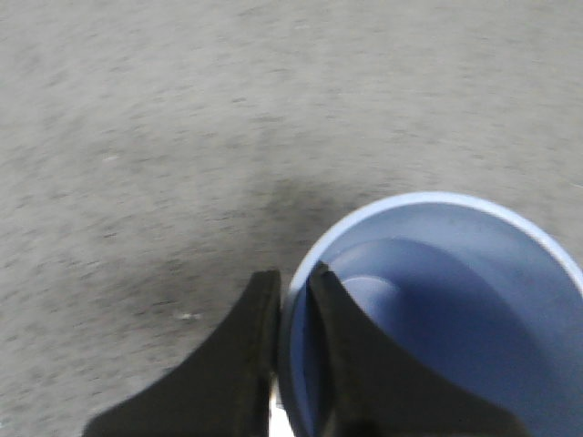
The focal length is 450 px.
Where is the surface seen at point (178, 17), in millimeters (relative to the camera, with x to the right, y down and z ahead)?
(-64, -103, 256)

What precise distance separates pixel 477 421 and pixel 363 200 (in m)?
0.19

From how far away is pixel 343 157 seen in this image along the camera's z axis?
0.25 meters

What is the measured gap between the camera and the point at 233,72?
0.830 feet

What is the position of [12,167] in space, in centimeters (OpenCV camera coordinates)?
(-13.9, -1.5, 22.3)

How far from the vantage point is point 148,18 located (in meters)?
0.25

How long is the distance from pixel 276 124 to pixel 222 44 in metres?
0.06

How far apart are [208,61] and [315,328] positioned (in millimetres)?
193

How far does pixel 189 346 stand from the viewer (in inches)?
8.52

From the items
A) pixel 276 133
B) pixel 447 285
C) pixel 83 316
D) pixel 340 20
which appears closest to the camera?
pixel 447 285

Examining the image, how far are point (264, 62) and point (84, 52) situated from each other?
0.319ft

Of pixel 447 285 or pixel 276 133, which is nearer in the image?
pixel 447 285

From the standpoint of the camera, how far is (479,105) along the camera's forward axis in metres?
0.27

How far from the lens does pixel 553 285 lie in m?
0.13

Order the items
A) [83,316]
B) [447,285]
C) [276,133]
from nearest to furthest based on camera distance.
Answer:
[447,285] < [83,316] < [276,133]

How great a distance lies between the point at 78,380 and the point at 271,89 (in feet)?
0.57

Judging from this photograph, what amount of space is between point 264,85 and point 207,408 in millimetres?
213

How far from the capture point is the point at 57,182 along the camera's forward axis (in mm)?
225

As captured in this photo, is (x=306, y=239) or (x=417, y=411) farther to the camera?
(x=306, y=239)

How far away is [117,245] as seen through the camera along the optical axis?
0.22m

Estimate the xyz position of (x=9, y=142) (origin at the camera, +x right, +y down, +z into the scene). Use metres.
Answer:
(-0.142, -0.028, 0.226)

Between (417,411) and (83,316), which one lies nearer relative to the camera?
(417,411)

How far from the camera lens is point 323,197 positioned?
24.4cm
